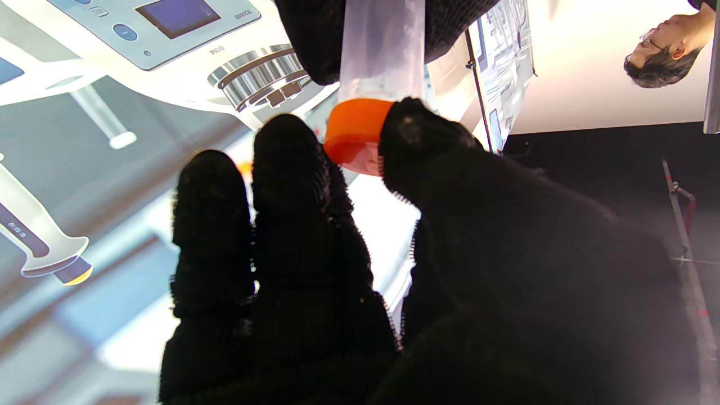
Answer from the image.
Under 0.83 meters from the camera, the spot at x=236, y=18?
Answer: Yes.
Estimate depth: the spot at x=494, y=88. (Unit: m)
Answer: 1.82
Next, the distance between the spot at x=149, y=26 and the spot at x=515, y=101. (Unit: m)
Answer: 2.34
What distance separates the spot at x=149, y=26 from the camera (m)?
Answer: 0.52
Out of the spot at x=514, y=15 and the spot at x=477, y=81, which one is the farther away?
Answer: spot at x=514, y=15
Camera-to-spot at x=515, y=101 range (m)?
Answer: 2.25
